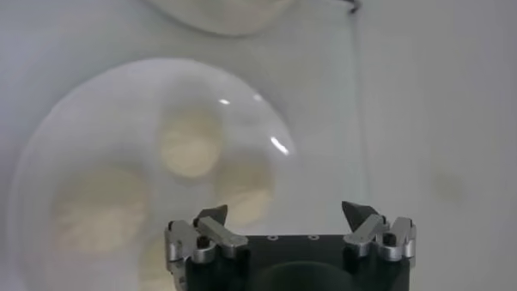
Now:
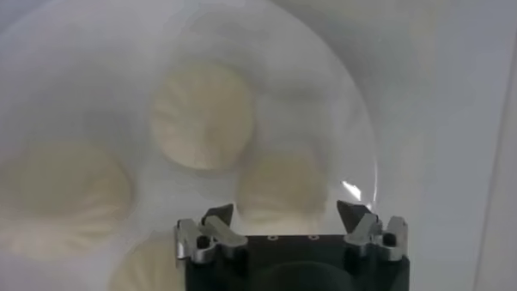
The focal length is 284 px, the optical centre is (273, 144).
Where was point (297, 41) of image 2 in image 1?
[240, 90]
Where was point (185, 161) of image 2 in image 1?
[181, 172]
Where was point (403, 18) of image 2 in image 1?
[294, 73]
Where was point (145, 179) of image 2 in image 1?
[156, 188]
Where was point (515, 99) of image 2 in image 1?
[365, 113]
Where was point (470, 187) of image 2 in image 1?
[354, 170]
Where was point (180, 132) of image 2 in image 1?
[175, 153]
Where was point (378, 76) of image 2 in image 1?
[287, 107]
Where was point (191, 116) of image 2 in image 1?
[181, 142]
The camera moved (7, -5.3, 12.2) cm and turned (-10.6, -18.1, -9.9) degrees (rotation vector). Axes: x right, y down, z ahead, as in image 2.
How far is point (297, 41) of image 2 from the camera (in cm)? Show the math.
Same point in image 1: (240, 90)
Lens distortion: small
With the camera's turn undone = (240, 90) rotated by (10.6, 18.1, 9.9) degrees = (347, 34)
Shift in x = 347 - 297 = 50 px
Pixels from centre = 347 - 273 = 74 px
Depth = (focal length · move right - pixels from centre · move ahead) / shift = (284 · 7 - 74 · 12.2) / 50 = (1988 - 902.8) / 50 = 1085.2 / 50 = 21.7 cm
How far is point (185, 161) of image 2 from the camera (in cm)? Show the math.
Same point in image 1: (181, 172)
Lens distortion: small
With the camera's turn undone = (181, 172) rotated by (10.6, 18.1, 9.9) degrees = (275, 111)
Shift in x = 275 - 185 = 90 px
Pixels from centre = 275 - 273 = 2 px
Depth = (focal length · move right - pixels from centre · move ahead) / shift = (284 · 7 - 2 · 12.2) / 90 = (1988 - 24.4) / 90 = 1963.6 / 90 = 21.8 cm
